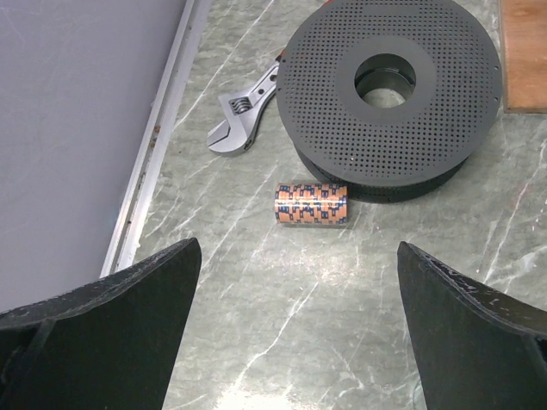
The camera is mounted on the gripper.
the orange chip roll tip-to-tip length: 0.07m.
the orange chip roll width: 0.04m.
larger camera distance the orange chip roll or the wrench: The wrench.
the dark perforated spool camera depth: 0.40m.
